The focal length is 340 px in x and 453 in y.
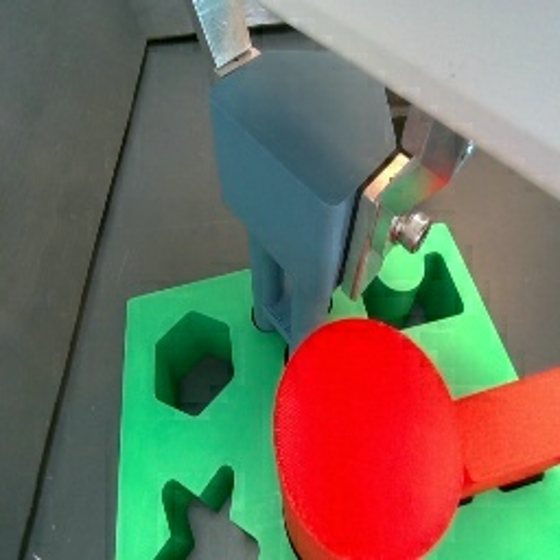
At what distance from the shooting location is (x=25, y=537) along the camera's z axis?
0.22 meters

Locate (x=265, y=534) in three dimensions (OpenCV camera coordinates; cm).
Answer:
(-0.4, 9.5, 17.1)

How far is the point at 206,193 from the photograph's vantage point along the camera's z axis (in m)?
0.34

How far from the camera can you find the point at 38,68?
0.32m

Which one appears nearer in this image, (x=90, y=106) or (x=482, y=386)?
(x=482, y=386)

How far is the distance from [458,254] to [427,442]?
6.96 inches

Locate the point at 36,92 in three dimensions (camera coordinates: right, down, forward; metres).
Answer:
(-0.219, -0.131, 0.312)

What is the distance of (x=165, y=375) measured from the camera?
23.0 cm

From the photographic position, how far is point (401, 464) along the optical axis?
0.282ft

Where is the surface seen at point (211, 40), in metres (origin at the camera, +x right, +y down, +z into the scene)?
(-0.025, -0.072, 0.134)

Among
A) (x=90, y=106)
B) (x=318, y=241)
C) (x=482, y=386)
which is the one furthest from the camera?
(x=90, y=106)

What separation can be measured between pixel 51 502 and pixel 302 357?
0.23 metres

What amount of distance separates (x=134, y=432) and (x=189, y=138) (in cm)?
25.9

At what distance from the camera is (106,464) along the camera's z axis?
23.6 centimetres

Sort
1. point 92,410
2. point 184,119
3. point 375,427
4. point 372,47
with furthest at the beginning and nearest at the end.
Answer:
point 184,119 > point 92,410 > point 375,427 > point 372,47

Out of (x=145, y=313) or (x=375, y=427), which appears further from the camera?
(x=145, y=313)

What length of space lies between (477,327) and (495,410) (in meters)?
0.08

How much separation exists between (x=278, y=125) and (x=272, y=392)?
0.12 m

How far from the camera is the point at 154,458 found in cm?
18.9

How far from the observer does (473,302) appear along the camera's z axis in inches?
8.58

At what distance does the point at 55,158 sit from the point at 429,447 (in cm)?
34.3

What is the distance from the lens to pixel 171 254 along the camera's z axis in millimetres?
312
